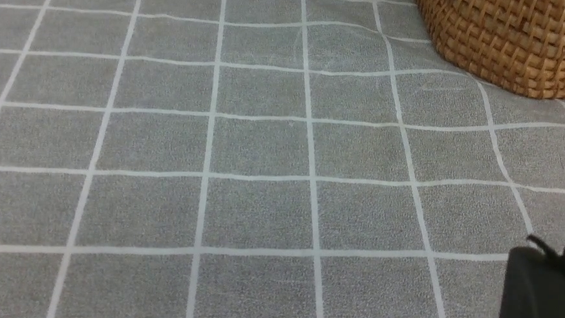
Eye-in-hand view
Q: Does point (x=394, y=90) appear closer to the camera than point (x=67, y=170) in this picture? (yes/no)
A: no
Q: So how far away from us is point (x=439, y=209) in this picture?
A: 0.257 m
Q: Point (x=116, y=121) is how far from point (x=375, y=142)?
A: 0.122 m
